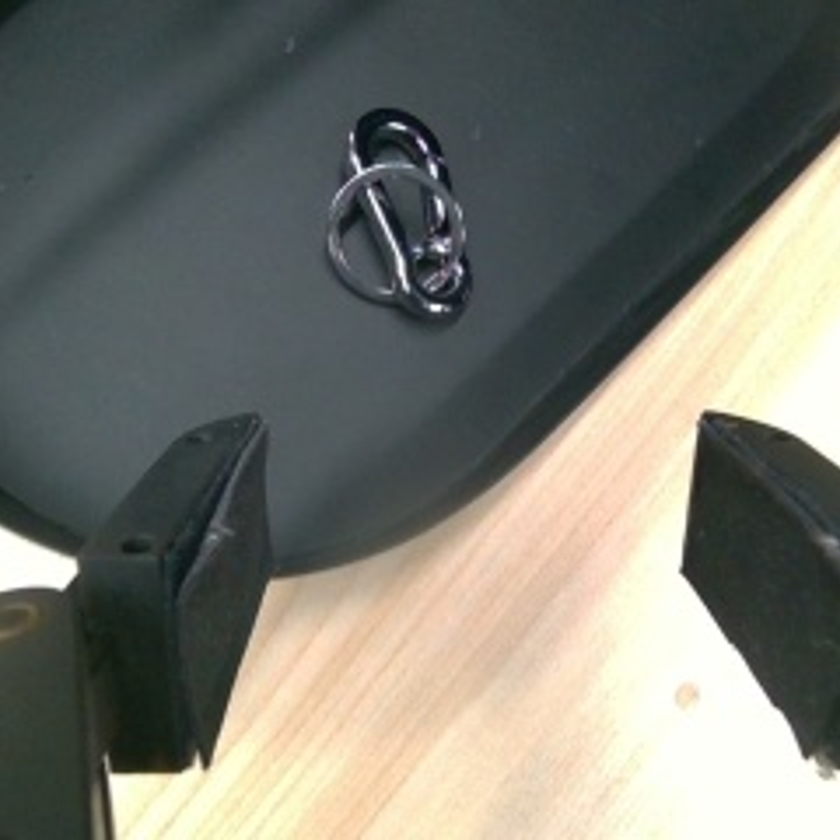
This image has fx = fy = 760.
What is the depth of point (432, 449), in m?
0.17
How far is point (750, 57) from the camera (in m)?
0.20
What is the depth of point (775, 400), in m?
0.19
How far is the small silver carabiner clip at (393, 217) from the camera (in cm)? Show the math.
True span ≈ 4.8 cm
Endpoints: (378, 109), (407, 310)
Apparent span = √((407 - 378)² + (310 - 109)²) = 203 px
Depth = focal length · true span / apparent span = 760 · 4.8 / 203 = 18.0 cm
